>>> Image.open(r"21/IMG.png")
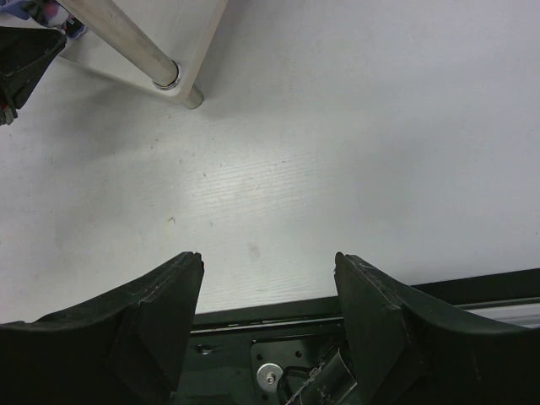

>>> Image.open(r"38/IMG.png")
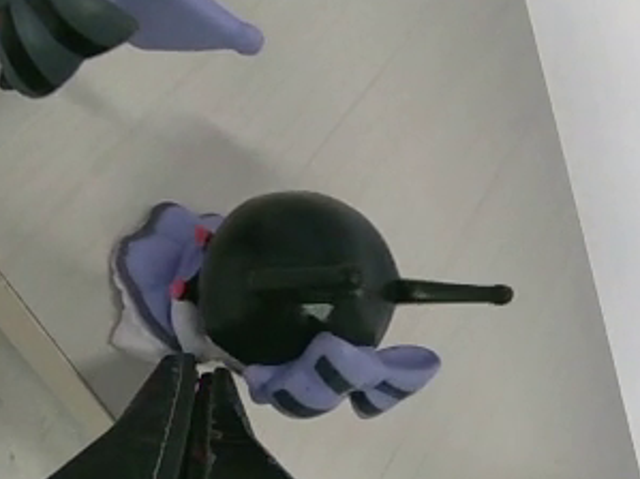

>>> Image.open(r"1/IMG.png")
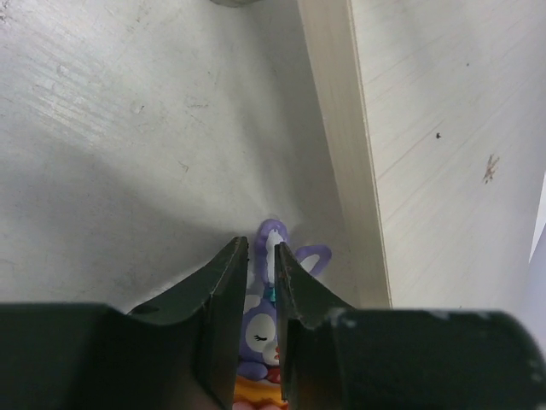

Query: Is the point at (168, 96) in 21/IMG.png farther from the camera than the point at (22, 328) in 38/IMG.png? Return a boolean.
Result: True
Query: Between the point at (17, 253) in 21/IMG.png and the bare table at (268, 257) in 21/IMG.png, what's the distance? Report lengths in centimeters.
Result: 31.0 centimetres
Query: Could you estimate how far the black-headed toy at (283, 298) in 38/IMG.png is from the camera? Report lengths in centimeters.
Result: 13.0 centimetres
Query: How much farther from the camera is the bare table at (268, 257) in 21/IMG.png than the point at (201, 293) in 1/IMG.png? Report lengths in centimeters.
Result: 26.1 centimetres
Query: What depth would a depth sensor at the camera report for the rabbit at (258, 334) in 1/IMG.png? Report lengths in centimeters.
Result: 14.7 centimetres
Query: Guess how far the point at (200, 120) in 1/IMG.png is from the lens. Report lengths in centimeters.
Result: 12.8 centimetres
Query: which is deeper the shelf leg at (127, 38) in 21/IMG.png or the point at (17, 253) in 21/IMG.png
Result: The point at (17, 253) in 21/IMG.png
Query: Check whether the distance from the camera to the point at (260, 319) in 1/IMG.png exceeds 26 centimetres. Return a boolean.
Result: False
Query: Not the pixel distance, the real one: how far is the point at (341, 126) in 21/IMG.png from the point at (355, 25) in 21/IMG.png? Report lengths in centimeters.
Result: 10.8 centimetres
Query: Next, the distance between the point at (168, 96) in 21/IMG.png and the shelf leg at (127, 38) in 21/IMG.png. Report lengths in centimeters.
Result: 7.6 centimetres
